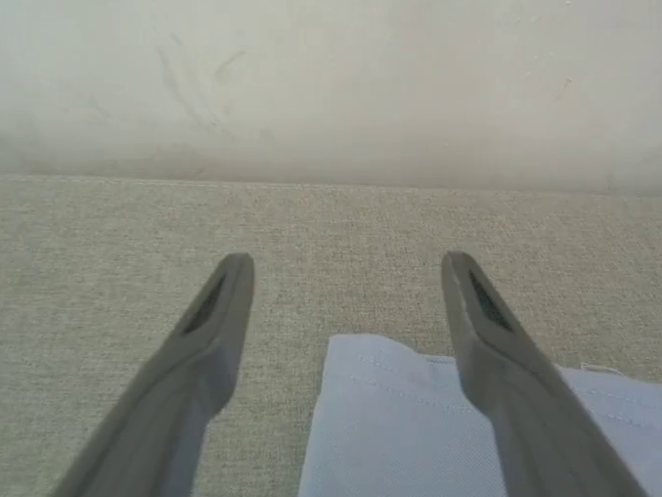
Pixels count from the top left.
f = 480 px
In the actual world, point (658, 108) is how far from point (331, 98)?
approximately 23.5 cm
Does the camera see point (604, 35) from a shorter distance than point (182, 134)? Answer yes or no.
yes
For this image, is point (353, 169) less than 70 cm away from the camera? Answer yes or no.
yes
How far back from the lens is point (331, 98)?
approximately 34.2 cm
